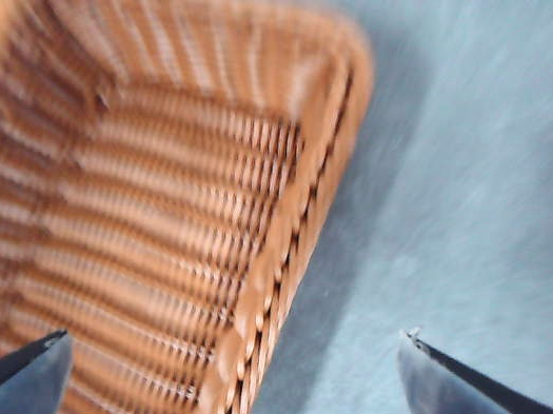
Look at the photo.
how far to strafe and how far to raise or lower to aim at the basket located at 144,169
Left by 5.8 cm / up by 1.7 cm
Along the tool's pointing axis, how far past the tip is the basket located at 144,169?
16.1 cm
